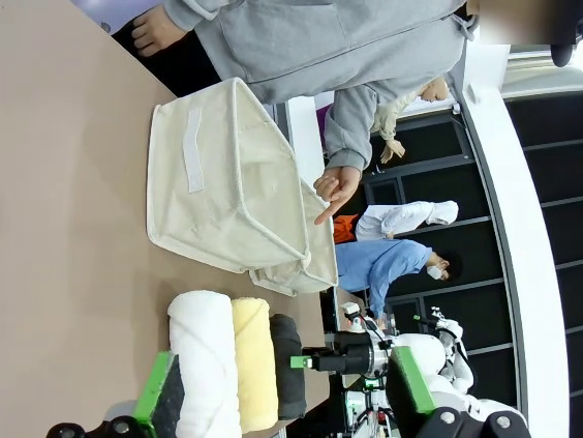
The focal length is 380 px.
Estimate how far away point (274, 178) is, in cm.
72.3
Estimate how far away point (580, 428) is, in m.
2.61
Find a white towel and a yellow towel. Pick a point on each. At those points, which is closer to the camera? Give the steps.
White towel: at (201, 315), depth ≈ 44.1 cm
Yellow towel: at (255, 362), depth ≈ 56.3 cm
Depths: 44.1 < 56.3
Answer: white towel
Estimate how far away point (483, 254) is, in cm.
374.2
